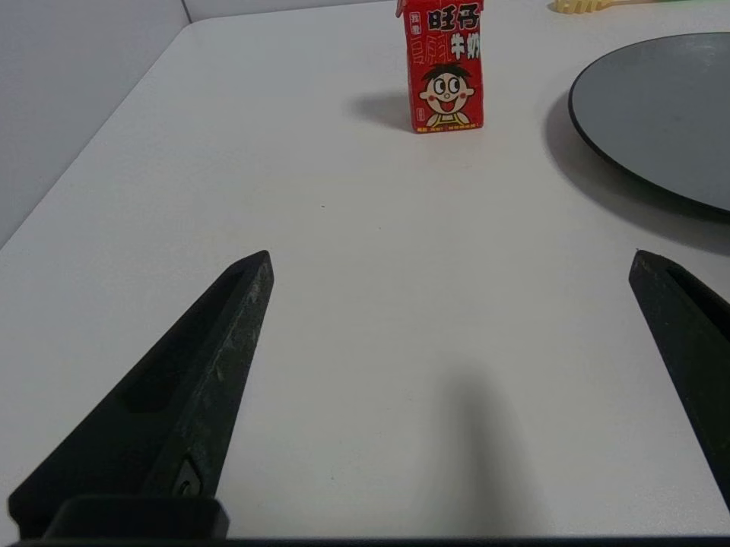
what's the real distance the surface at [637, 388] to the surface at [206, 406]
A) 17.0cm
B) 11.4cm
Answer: A)
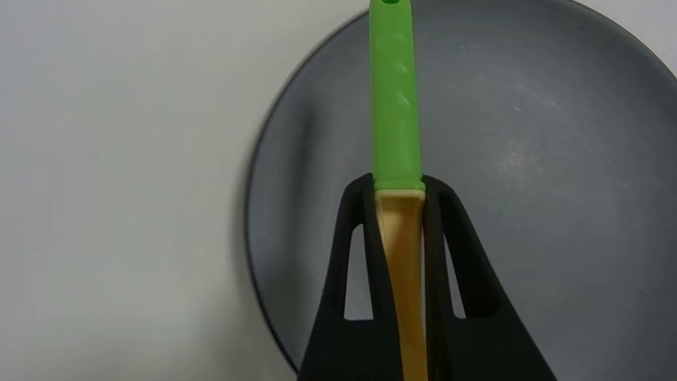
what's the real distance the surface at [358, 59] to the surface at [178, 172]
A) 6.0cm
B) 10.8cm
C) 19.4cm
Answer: B)
